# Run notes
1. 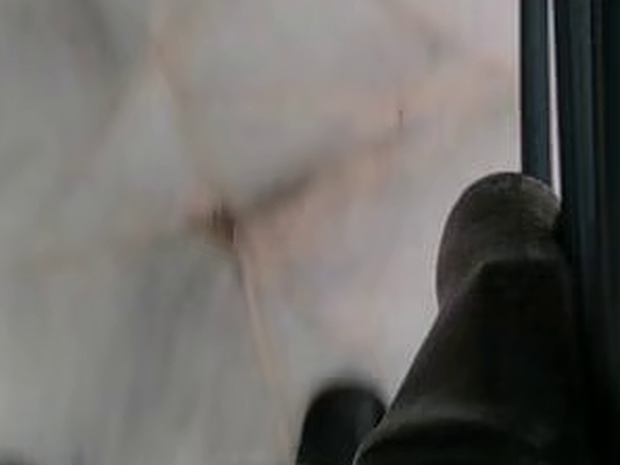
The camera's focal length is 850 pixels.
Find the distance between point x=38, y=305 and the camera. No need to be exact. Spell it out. twenty-seven inches
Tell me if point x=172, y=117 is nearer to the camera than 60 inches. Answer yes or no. yes
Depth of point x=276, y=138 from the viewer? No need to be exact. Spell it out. twenty-six inches
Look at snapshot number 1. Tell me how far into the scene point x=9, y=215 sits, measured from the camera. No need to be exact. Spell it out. twenty-seven inches
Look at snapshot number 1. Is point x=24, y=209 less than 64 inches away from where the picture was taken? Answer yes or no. yes
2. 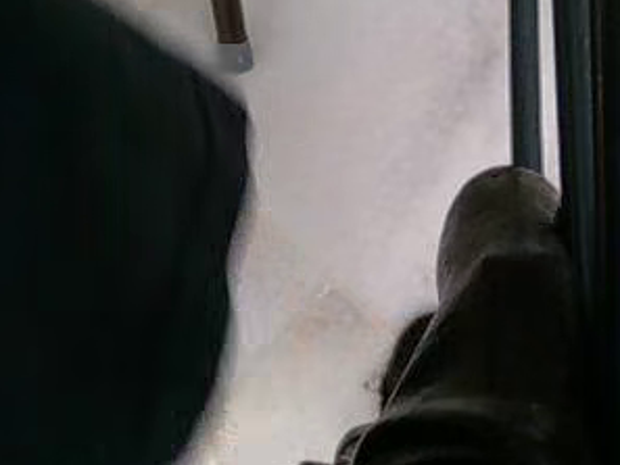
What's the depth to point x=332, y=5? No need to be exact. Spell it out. twenty-five inches
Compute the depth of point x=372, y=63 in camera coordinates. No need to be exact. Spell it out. twenty-five inches
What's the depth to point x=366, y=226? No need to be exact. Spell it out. twenty-five inches
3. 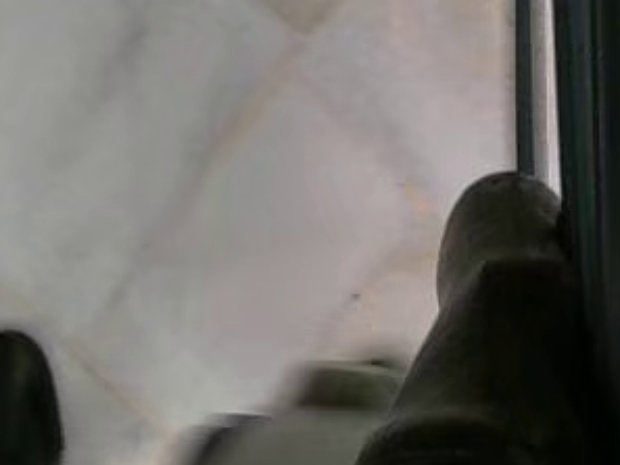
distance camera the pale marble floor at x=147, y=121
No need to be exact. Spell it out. twenty-five inches
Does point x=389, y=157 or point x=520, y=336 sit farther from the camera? point x=389, y=157
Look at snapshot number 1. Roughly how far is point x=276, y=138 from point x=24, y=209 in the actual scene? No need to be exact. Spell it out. eight inches
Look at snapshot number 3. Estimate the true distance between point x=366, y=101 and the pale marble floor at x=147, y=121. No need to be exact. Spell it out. six inches
